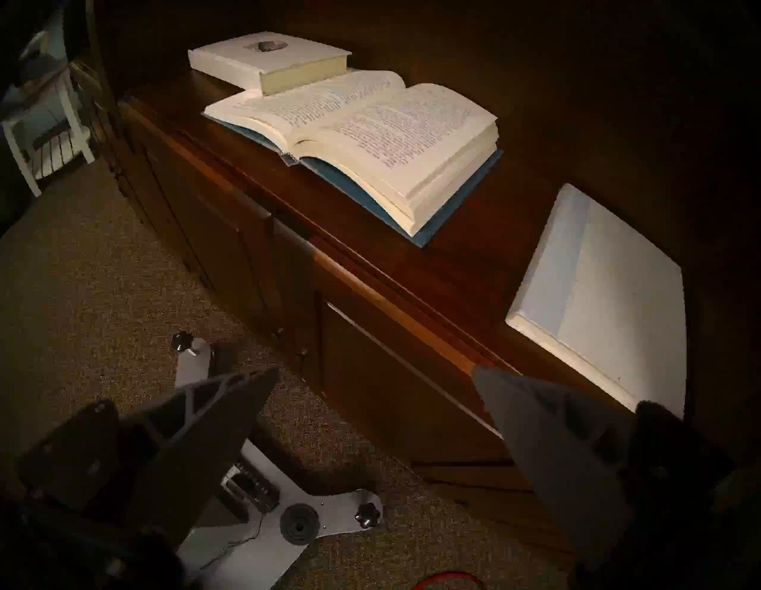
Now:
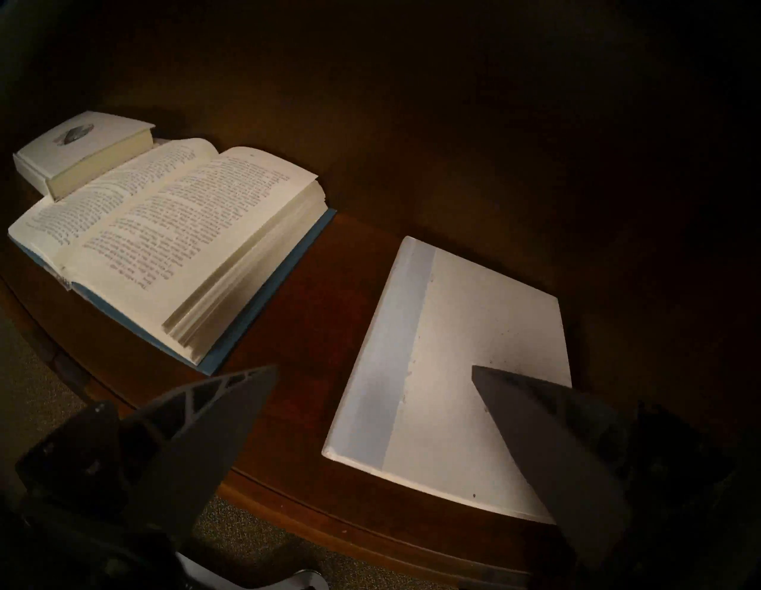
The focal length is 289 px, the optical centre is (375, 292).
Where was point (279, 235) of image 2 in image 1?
[470, 158]
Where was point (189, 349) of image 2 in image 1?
[412, 222]
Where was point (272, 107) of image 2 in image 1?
[471, 54]
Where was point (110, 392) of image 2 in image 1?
[334, 246]
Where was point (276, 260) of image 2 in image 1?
[464, 177]
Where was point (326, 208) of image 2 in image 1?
[496, 148]
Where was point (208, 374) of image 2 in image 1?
[420, 246]
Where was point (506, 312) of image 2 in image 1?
[645, 263]
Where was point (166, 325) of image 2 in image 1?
[406, 197]
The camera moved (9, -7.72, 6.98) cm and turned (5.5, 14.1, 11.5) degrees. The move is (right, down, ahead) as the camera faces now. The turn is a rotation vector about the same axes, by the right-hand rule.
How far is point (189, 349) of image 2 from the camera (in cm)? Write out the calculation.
In image 1: (412, 222)
Lens distortion: too large to triangulate
Depth ≈ 19.3 cm
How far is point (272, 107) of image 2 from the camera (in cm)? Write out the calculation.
In image 1: (471, 54)
Lens distortion: too large to triangulate
Depth ≈ 29.3 cm
